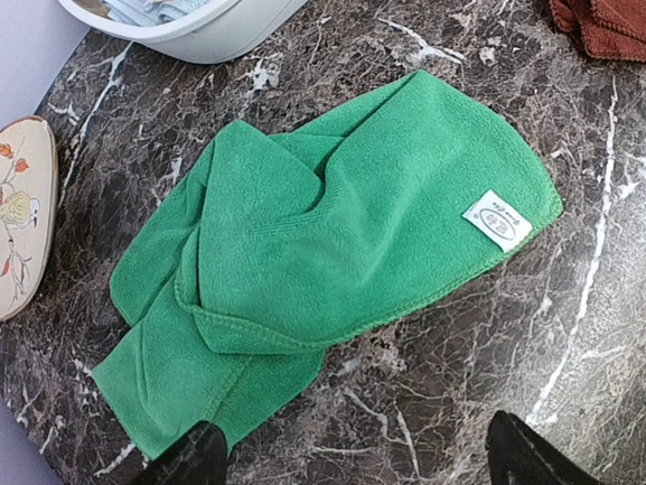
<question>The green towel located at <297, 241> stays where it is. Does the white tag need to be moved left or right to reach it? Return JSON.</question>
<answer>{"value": "left"}</answer>
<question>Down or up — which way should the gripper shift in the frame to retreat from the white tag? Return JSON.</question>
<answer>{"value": "down"}</answer>
